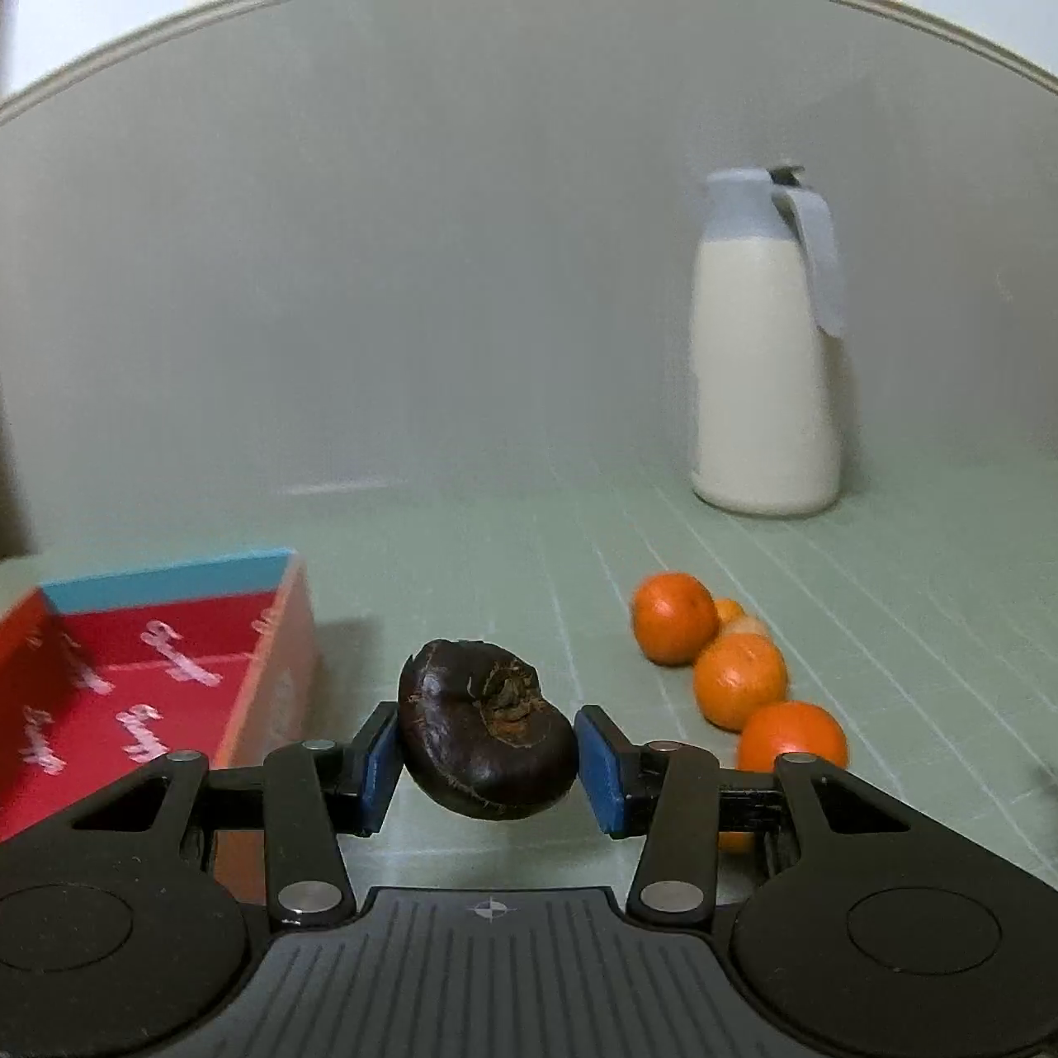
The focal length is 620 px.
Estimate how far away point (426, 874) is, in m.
0.19
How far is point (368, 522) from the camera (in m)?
0.53
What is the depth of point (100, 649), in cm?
31.3
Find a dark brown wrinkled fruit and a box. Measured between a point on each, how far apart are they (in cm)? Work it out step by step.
Dark brown wrinkled fruit: pixel (484, 747), depth: about 12.8 cm
Box: pixel (100, 676), depth: about 31.0 cm
Gap in the image plane: about 23.1 cm
Depth gap = 31.0 - 12.8 = 18.2 cm
Distance = sqrt(gap in the image plane^2 + depth gap^2) = sqrt(23.1^2 + 18.2^2) = 29.4 cm
